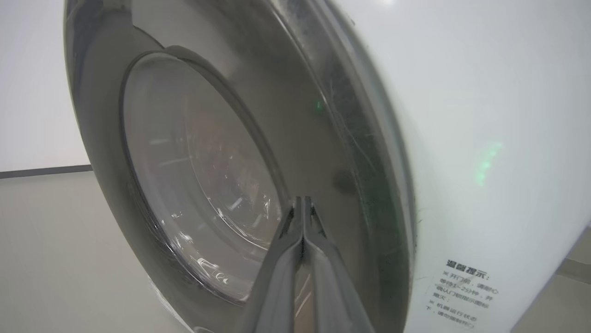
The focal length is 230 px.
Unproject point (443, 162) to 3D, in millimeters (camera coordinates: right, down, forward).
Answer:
(89, -14, 134)

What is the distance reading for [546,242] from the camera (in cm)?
11.0

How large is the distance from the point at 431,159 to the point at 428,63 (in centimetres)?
5.4

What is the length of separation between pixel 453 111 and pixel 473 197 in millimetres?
52

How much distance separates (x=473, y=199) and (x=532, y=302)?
67 mm

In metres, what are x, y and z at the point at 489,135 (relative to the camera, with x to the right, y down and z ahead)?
(0.101, -0.026, 0.114)

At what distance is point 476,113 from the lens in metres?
0.114

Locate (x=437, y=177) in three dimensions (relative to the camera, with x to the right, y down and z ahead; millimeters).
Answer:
(89, -5, 140)

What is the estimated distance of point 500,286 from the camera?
0.136 metres

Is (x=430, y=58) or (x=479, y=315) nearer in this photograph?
(x=430, y=58)

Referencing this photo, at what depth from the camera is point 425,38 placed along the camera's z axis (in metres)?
0.114

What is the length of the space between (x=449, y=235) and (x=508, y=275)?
3.8cm

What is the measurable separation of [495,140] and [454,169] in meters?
0.025

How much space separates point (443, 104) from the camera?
0.122 m

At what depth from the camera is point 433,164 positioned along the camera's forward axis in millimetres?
138

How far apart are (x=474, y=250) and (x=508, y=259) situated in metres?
0.017

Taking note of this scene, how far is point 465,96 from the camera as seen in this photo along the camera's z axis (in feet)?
0.374

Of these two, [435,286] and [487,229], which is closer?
[487,229]

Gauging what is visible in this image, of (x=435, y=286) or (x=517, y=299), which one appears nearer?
(x=517, y=299)

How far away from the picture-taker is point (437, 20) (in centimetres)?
10.7

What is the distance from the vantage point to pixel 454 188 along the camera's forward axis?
136 millimetres
